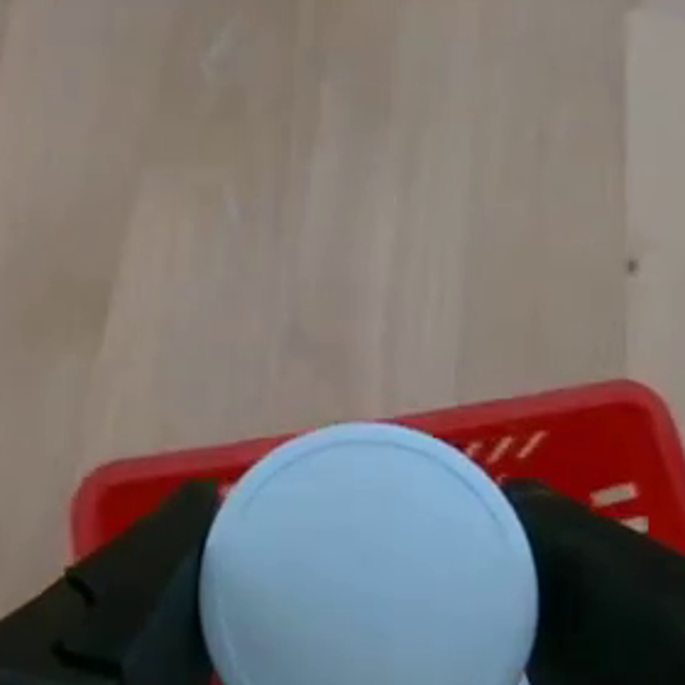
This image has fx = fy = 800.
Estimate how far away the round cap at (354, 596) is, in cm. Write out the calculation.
True size ~ 3.4 cm
Opposite edges: (201, 596), (536, 596)
Size in pixels = 536 - 201 = 335 px
Distance = focal length * true size / size in pixels = 800 * 3.4 / 335 = 8.1 cm
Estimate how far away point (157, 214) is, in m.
0.22
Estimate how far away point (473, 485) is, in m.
0.08
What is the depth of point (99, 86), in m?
0.23
